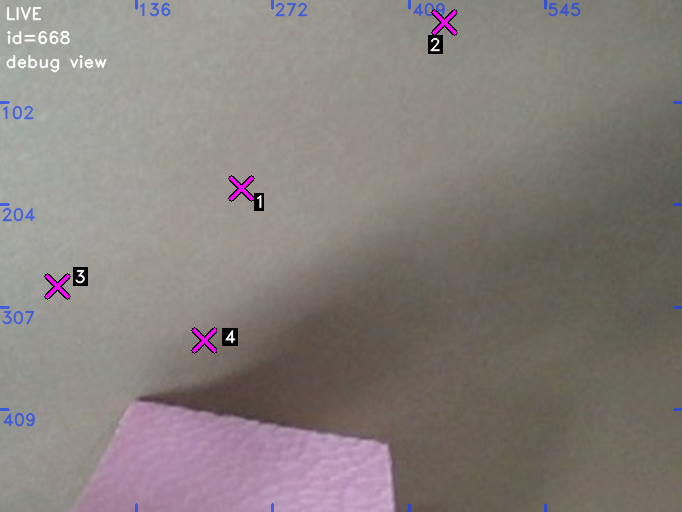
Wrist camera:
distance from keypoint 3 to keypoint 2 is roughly 3.9 inches
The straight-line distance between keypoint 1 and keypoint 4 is 1.4 inches.
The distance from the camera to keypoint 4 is 7.8 inches.
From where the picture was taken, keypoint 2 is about 7.1 inches away.
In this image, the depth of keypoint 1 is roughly 7.5 inches.
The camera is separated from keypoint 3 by 7.7 inches.
